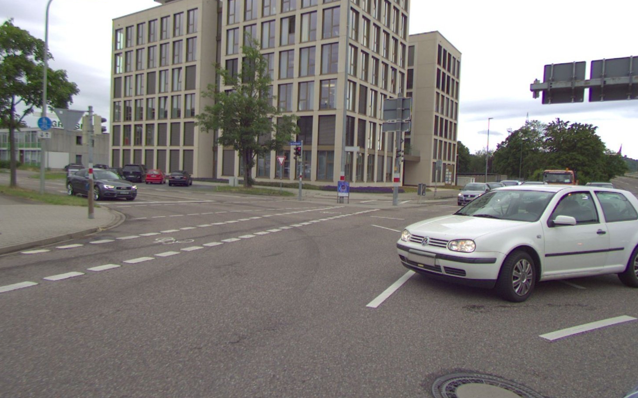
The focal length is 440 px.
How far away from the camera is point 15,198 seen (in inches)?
639

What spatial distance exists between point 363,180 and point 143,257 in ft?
137

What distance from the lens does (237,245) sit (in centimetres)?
884

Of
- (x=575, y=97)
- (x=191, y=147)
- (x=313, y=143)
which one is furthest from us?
(x=191, y=147)

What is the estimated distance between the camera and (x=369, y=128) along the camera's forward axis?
4879 centimetres

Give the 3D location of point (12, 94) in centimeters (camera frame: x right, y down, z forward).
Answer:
(-1389, -452, 1857)

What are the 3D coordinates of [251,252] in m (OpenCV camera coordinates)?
(-1.27, 0.97, 8.19)

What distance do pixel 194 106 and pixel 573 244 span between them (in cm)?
5324

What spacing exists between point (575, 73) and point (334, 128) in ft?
83.3

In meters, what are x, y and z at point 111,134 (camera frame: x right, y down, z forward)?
(-31.58, -9.42, 64.14)

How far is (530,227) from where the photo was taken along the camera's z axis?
5.83 meters

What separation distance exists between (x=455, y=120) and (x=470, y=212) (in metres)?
64.8

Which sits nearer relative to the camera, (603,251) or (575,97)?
(603,251)

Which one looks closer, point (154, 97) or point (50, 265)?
point (50, 265)

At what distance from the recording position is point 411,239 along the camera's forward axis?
6573 millimetres

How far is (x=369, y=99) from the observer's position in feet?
159

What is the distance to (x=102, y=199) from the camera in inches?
768

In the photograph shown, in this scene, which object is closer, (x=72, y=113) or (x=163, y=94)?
(x=72, y=113)

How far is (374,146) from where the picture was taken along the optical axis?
1997 inches

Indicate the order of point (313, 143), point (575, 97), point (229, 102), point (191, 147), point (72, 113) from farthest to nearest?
point (191, 147), point (313, 143), point (229, 102), point (575, 97), point (72, 113)

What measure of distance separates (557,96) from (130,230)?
19.9 metres

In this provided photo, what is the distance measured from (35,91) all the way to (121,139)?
46.0 meters

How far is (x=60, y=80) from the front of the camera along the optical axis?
2026 centimetres
